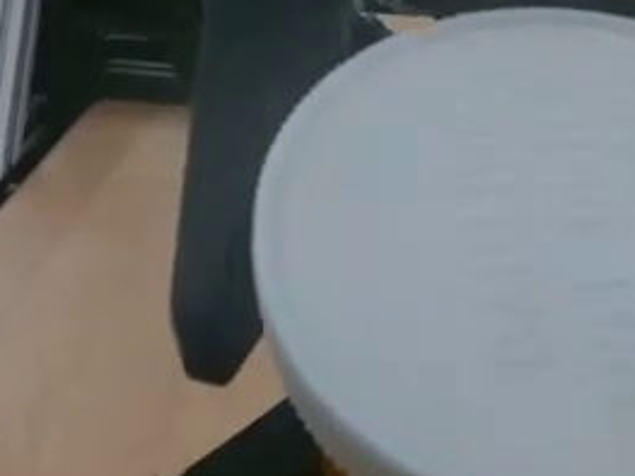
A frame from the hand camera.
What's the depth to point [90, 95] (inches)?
21.2 in from the camera.
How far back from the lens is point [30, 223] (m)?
It's about 0.431 m away.
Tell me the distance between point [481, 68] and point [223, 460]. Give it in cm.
I'd say 4.4 cm.
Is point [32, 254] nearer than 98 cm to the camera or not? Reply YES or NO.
YES
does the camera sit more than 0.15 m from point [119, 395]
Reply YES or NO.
YES
